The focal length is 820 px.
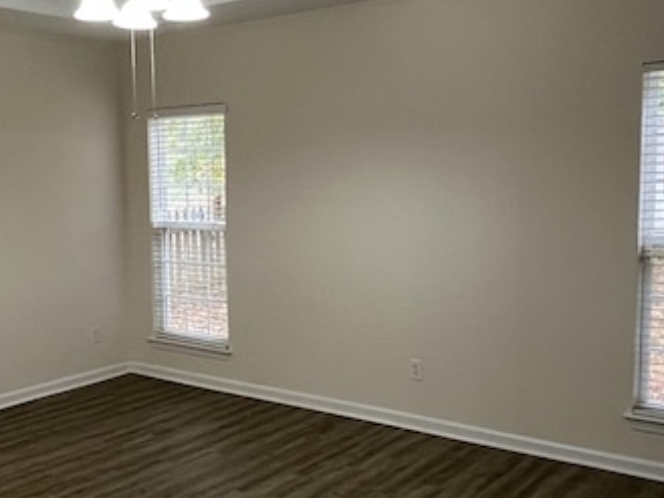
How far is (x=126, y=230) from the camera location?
647 cm

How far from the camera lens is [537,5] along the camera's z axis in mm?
4506

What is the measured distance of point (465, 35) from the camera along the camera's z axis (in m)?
4.75

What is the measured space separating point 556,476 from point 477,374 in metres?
0.75

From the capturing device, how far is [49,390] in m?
5.88

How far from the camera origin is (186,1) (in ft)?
10.6

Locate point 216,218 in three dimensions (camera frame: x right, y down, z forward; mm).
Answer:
(-857, -225, 5983)

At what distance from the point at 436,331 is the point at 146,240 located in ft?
8.48

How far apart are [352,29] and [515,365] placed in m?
2.26

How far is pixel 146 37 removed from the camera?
6022 millimetres

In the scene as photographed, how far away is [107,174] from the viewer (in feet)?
20.6

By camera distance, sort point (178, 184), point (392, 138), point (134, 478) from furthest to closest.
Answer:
point (178, 184)
point (392, 138)
point (134, 478)

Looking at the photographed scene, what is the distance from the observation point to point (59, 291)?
5952mm

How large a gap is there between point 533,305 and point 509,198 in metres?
0.61

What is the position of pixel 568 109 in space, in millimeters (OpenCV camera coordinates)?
(1237, -738, 4470)

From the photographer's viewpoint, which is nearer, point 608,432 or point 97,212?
point 608,432

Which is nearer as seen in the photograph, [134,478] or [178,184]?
[134,478]

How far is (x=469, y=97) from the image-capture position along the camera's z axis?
4779 mm

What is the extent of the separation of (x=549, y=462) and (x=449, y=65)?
231 cm

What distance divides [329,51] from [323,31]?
14 cm

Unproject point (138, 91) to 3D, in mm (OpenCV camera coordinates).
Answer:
(-1512, -1228, 6234)

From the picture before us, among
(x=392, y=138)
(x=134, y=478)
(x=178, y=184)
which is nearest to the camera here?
(x=134, y=478)

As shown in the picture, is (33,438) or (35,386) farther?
(35,386)
